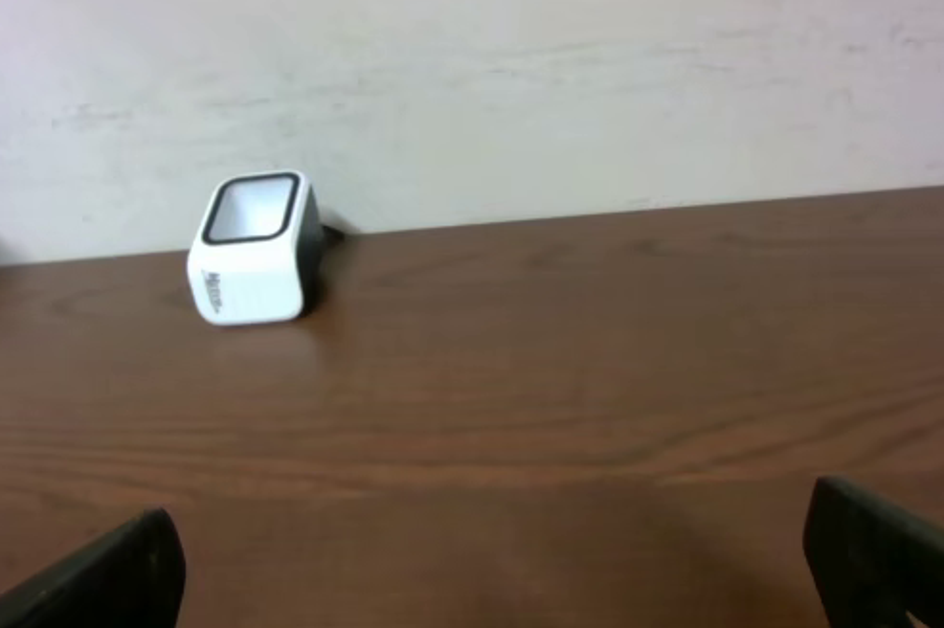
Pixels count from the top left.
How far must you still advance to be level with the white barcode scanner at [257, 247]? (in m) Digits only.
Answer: 0.377
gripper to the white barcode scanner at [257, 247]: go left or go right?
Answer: left
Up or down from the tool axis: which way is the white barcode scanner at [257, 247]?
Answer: down
